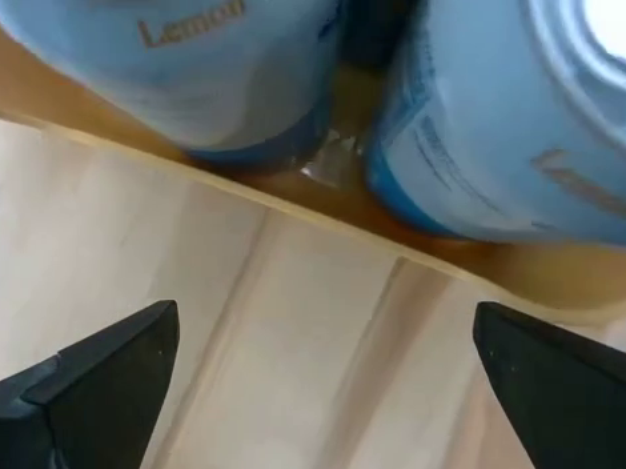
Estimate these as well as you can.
Should the hand be moved left or right to match up with the pale blue lemon can @ (572,119)?
Right, I think.

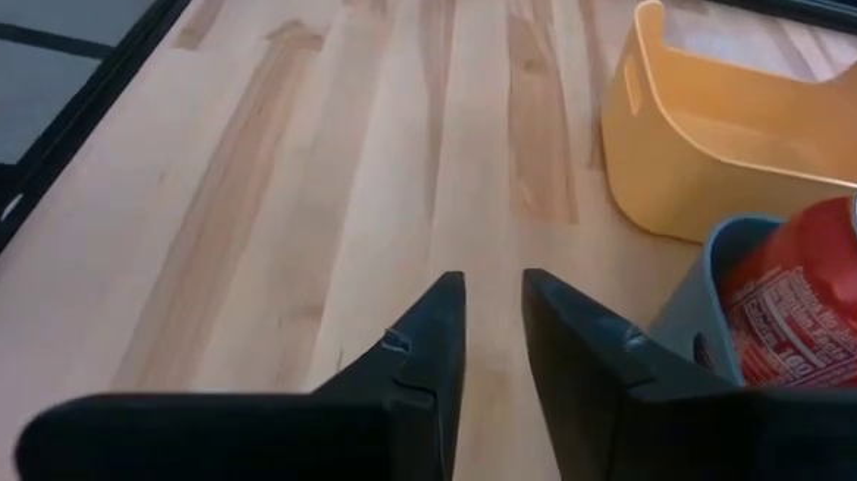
Should the hand be moved left or right to match up with the yellow tray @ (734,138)?
Right, I think.

